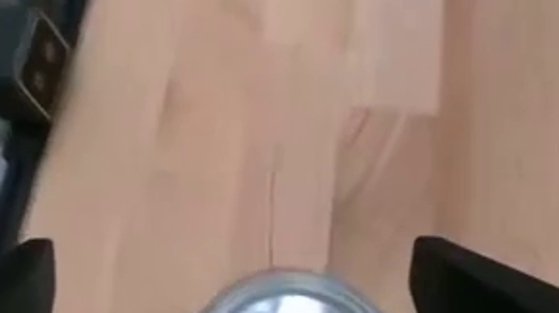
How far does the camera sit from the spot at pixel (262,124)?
0.321 metres

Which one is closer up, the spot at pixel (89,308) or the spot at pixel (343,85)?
the spot at pixel (89,308)

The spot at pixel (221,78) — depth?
0.333 metres

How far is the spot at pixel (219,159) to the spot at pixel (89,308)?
0.095 metres

